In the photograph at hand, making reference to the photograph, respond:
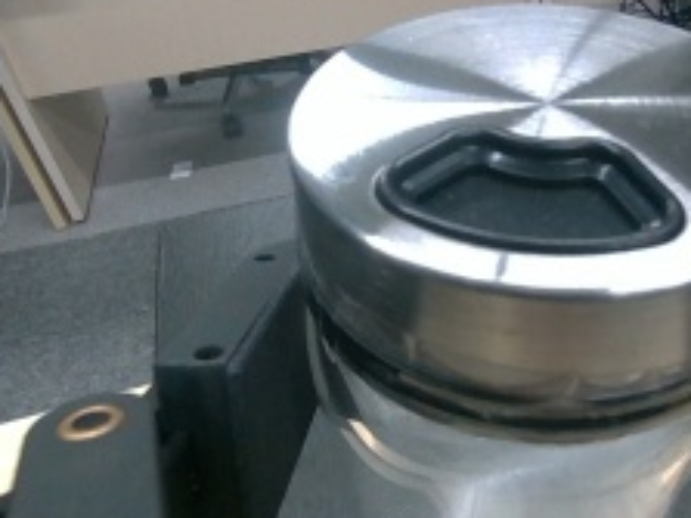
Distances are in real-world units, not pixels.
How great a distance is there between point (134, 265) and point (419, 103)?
1554mm

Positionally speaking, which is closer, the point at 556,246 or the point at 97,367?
the point at 556,246

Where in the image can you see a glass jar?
(509,479)

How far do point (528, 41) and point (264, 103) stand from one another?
201.8cm

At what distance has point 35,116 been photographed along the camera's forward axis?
5.192 ft

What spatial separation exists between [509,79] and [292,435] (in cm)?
5.3

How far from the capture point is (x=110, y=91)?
7.362 feet

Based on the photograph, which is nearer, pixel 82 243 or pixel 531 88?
pixel 531 88

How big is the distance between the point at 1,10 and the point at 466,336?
1623 mm

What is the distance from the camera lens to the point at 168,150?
1.937m

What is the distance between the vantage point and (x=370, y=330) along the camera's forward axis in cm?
6.8

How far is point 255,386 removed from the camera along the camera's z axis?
0.077 meters

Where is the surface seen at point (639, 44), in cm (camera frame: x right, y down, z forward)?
(3.8, -2.8, 8.2)

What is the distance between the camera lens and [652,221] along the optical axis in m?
0.062

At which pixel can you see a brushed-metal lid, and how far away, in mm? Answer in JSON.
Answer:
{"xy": [550, 153], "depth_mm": 70}

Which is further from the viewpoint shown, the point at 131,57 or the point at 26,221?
the point at 26,221

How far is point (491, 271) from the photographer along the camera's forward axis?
0.188ft

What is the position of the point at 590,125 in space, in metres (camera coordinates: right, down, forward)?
(0.027, -0.015, 0.071)

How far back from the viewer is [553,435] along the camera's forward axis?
6.5cm
